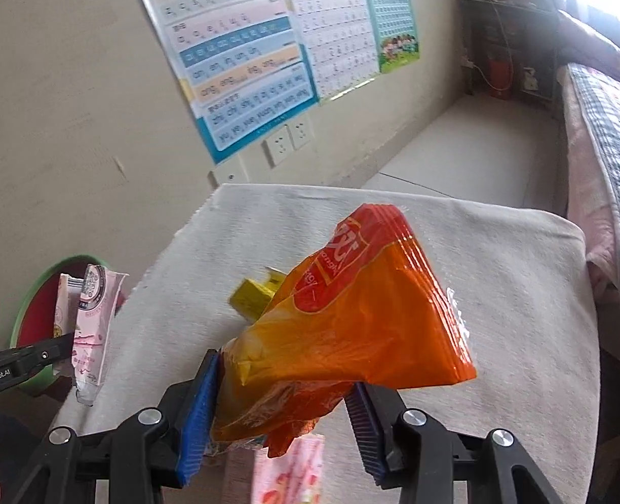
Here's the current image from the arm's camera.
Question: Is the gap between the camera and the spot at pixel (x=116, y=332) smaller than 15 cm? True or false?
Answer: false

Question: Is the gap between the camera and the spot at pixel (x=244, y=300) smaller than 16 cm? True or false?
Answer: false

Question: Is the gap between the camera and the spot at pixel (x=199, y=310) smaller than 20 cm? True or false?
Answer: false

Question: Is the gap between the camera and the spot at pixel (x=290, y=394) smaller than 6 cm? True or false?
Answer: false

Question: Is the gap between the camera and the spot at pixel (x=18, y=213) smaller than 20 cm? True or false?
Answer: false

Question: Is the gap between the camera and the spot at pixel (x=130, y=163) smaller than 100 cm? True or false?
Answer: true

